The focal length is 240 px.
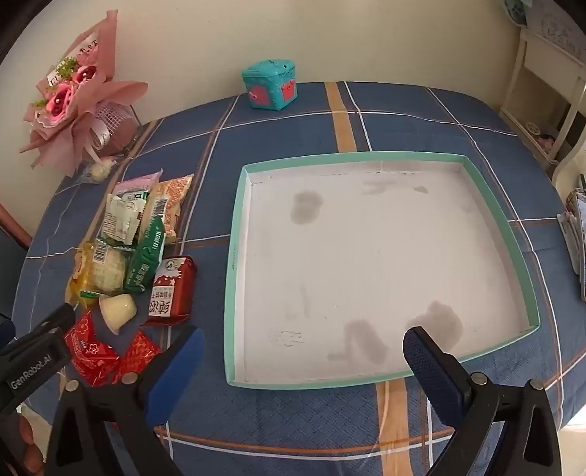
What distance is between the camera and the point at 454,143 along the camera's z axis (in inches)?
11.72

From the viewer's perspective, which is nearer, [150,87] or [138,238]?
[138,238]

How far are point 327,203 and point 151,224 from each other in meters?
0.195

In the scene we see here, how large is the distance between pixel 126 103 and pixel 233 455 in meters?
0.519

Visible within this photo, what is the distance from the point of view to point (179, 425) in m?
0.152

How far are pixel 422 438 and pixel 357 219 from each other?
0.221 m

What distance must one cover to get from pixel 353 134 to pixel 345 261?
0.206 m

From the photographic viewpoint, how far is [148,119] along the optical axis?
48.4 centimetres

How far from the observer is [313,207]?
0.846ft

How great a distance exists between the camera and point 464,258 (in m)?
0.202

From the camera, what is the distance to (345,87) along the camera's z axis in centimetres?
42.6

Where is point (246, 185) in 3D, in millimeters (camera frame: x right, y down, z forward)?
(-53, -61, 269)

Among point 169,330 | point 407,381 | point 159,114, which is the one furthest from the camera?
point 159,114

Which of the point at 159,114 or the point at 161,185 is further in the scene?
the point at 159,114

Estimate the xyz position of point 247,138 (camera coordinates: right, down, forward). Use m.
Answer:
(-0.072, -0.158, 0.350)

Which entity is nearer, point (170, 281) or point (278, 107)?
point (170, 281)

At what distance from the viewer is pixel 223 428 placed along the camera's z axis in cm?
15.0

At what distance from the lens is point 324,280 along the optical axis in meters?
0.213

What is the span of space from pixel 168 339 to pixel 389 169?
314 millimetres

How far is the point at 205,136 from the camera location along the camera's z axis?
1.231 ft

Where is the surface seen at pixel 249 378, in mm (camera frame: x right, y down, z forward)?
(-37, 117, 174)

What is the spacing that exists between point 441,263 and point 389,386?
12.8cm

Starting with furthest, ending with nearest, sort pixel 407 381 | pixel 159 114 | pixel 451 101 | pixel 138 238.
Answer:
pixel 159 114 → pixel 451 101 → pixel 138 238 → pixel 407 381
